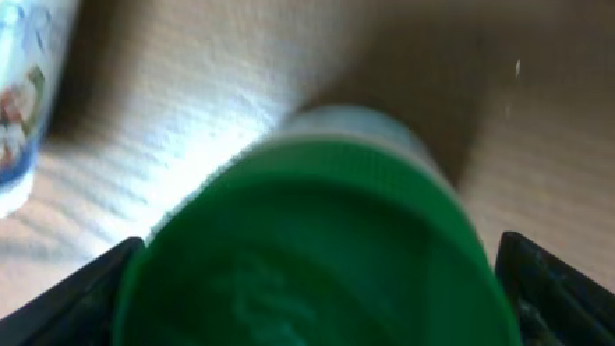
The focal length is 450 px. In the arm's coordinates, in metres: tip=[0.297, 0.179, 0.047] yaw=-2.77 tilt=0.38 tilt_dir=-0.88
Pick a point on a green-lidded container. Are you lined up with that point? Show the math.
Green-lidded container: at (314, 265)
Where the gripper would land: (314, 277)
Error right in the picture: about 0.002 m
Error up in the picture: about 0.012 m
Picture right, in the arm's axes = (cos(yaw), sin(yaw)) = (cos(-2.77), sin(-2.77)) = (-0.932, -0.363)
Picture up, in the arm's axes = (-sin(yaw), cos(yaw)) = (0.363, -0.932)
Move = error right * picture right + error up * picture up = 0.002 * (-0.932, -0.363) + 0.012 * (0.363, -0.932) = (0.002, -0.012) m
New position = tip + move = (0.297, 0.179) + (0.002, -0.012) = (0.299, 0.167) m
Distance to move = sqrt(0.002^2 + (-0.012)^2) = 0.012 m
Lined up (within 0.02 m)? 0.012 < 0.02, so yes
